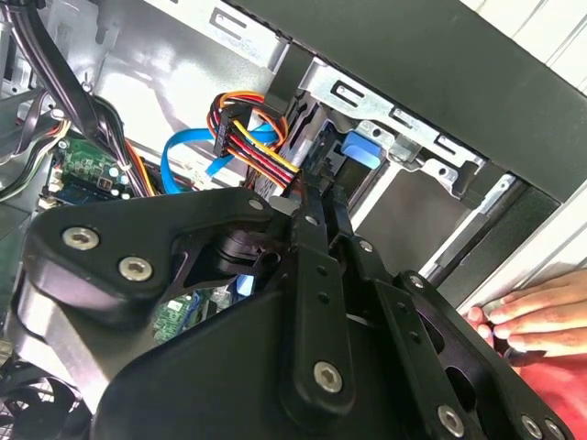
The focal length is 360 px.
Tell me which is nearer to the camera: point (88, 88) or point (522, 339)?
point (88, 88)

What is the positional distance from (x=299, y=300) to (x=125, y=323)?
1.40 inches

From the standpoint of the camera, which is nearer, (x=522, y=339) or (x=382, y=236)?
(x=382, y=236)

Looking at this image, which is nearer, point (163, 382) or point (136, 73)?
point (163, 382)

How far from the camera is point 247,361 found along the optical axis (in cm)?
6.9

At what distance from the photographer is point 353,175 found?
6.53 inches

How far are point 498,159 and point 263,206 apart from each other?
0.317 feet

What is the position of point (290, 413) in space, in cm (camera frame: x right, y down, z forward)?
(0.0, 3.4, 6.3)

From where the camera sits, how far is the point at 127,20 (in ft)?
0.872

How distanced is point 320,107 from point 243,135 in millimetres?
43

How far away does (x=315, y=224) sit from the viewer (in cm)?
12.0

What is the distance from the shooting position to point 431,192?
0.738 feet

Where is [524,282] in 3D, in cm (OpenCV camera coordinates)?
(26.3, 7.4, 40.7)

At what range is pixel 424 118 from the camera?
0.137 metres

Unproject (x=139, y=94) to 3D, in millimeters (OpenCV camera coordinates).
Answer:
(-123, -99, 292)

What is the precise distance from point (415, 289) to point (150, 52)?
0.868ft

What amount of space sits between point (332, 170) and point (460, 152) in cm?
5.4

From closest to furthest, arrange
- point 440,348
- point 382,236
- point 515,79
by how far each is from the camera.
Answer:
1. point 440,348
2. point 515,79
3. point 382,236

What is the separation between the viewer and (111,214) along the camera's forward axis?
81 mm

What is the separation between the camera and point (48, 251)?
0.066m

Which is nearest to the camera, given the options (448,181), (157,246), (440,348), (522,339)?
(157,246)

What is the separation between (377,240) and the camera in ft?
0.896

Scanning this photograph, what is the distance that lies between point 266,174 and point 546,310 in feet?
1.160
